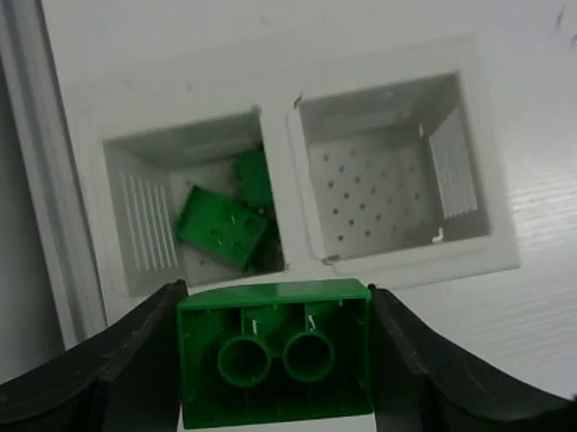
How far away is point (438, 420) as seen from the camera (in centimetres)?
7.1

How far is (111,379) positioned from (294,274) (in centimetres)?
16.0

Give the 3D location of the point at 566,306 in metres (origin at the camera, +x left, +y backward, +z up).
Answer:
(-0.184, -0.355, -0.060)

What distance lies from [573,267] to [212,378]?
0.305m

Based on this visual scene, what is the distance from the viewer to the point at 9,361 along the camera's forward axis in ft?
1.381

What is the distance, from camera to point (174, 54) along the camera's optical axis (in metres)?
0.391

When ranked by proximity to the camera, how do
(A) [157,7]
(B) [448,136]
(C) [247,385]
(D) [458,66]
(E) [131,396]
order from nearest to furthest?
(E) [131,396] < (C) [247,385] < (D) [458,66] < (B) [448,136] < (A) [157,7]

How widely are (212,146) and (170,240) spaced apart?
6.8cm

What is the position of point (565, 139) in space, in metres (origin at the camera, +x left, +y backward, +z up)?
(-0.186, -0.364, 0.051)

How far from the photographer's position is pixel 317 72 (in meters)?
0.249

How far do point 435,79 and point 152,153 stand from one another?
0.487 feet

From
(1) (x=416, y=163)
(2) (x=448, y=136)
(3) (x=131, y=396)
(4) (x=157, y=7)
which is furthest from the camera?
(4) (x=157, y=7)

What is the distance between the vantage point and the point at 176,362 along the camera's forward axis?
5.06 inches

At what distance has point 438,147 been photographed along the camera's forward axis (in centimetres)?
31.2

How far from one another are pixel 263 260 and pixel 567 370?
0.213 metres

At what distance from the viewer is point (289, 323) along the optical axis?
0.432 ft

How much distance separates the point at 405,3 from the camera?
1.248ft

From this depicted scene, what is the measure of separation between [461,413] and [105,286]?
21.1 centimetres

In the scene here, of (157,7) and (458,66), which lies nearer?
(458,66)

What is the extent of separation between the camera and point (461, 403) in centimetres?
6.9

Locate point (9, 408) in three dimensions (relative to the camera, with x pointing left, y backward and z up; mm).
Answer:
(36, -71, -25)

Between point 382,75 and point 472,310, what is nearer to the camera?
point 382,75
